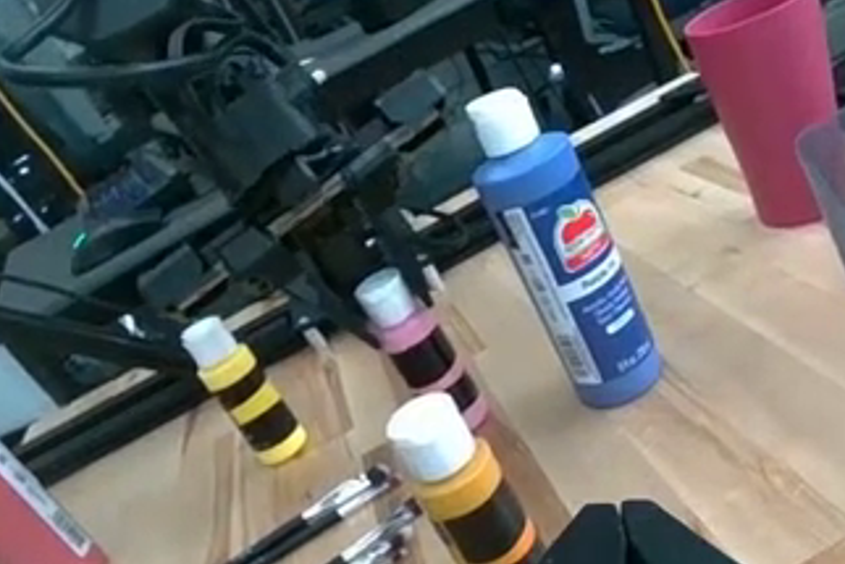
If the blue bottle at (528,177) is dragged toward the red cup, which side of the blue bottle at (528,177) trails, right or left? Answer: left
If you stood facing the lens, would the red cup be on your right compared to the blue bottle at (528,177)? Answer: no
